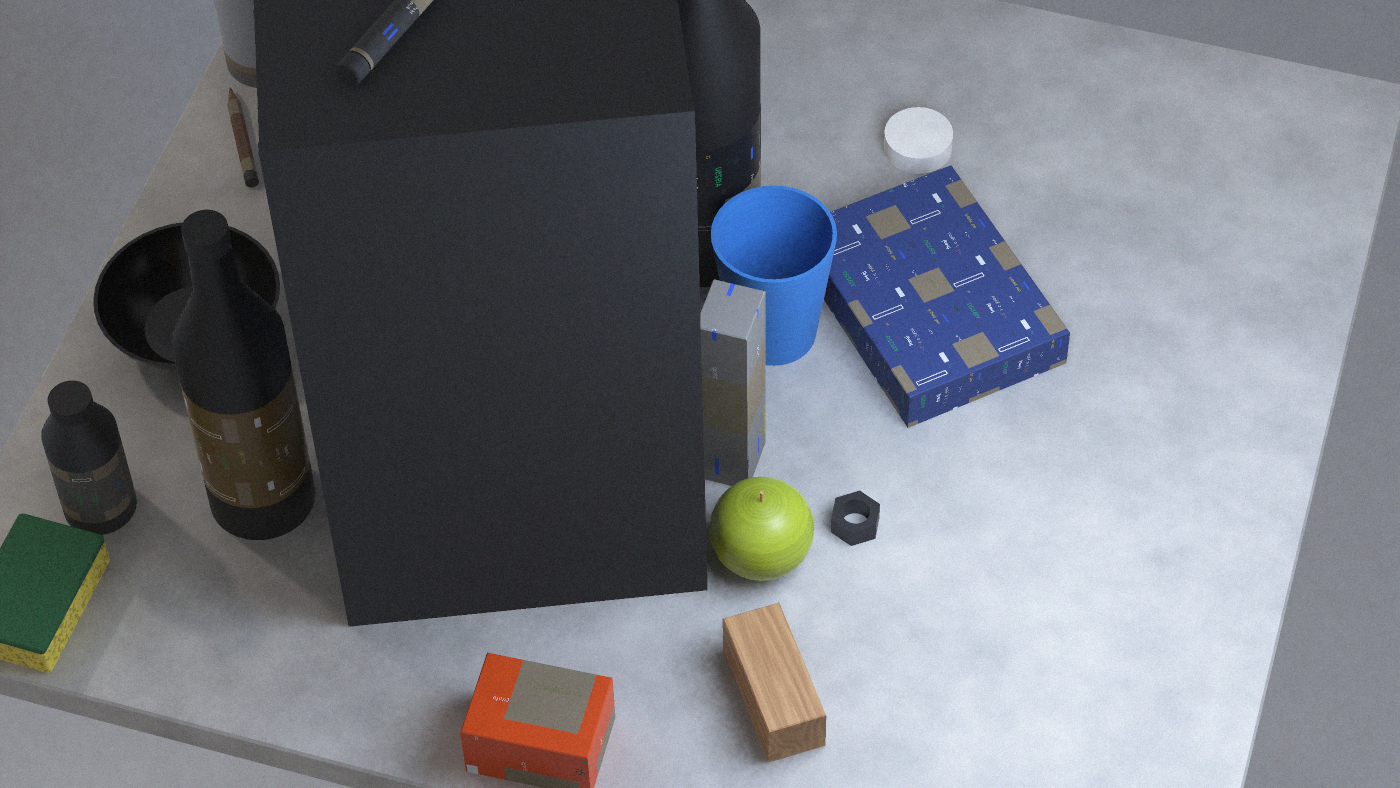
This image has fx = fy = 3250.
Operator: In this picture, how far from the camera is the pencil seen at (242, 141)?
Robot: 2.52 m.
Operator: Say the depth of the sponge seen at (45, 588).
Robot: 2.25 m.
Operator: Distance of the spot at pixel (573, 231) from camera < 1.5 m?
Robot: No.
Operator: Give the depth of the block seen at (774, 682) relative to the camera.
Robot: 2.18 m.
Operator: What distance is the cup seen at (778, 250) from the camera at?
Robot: 2.39 m.
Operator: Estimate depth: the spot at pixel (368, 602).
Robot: 2.24 m.
